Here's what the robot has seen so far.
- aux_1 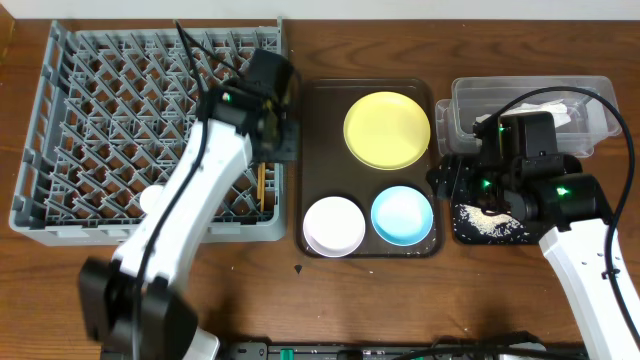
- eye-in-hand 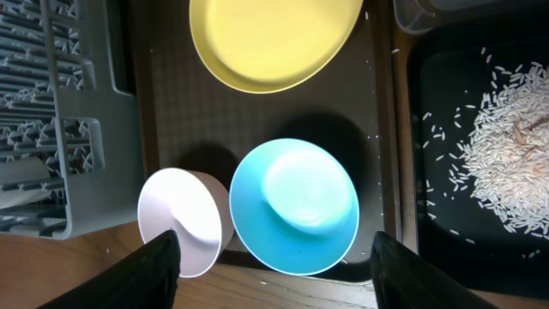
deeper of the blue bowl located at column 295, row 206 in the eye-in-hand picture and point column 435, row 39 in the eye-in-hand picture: blue bowl located at column 295, row 206 in the eye-in-hand picture
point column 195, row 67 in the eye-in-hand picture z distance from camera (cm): 33.0
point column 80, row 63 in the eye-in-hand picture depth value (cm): 32.0
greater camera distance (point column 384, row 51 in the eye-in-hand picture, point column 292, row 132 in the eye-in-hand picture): point column 292, row 132 in the eye-in-hand picture
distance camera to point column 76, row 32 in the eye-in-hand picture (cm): 32.5
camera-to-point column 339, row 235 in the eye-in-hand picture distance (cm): 24.9
